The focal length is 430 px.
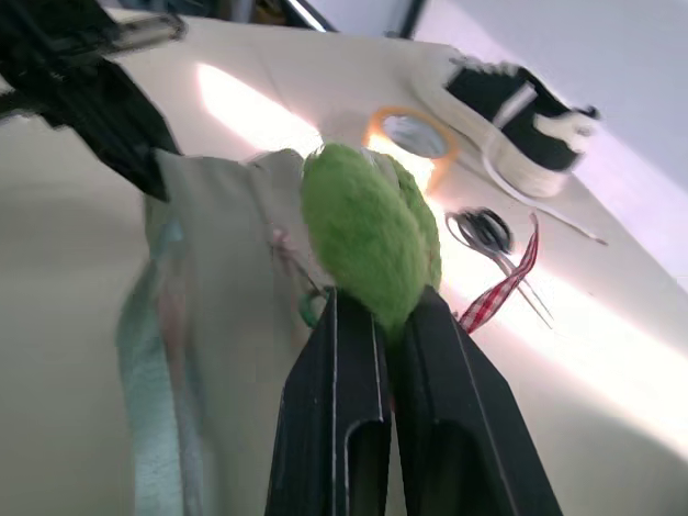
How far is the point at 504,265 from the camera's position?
0.45 meters

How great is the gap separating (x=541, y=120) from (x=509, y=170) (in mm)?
69

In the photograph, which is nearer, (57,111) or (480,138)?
(57,111)

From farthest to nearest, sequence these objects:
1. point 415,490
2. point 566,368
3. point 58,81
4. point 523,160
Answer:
point 523,160 > point 566,368 > point 58,81 > point 415,490

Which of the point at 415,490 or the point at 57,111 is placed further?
the point at 57,111

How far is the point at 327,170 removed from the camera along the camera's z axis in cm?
8.1

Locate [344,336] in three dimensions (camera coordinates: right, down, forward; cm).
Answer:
(0.0, 1.2, 6.7)

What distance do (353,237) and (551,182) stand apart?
1.788 feet

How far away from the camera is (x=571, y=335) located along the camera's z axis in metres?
0.42

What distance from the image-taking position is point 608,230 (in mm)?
569

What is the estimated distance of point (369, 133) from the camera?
1.564ft

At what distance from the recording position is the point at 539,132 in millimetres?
518

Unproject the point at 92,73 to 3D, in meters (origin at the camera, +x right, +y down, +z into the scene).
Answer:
(-0.111, -0.082, 0.187)

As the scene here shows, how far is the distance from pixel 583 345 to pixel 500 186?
222 millimetres

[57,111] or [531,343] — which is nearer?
[57,111]

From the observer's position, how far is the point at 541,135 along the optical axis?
51.8 centimetres

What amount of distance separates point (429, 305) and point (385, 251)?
0.01 m

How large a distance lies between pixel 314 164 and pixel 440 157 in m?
0.43

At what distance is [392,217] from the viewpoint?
0.07 metres

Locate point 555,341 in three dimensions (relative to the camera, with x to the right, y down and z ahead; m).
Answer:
(0.198, 0.078, 0.404)

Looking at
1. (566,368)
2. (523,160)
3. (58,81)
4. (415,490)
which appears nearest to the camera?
(415,490)

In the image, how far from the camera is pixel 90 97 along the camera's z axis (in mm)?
187

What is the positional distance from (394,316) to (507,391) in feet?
0.07
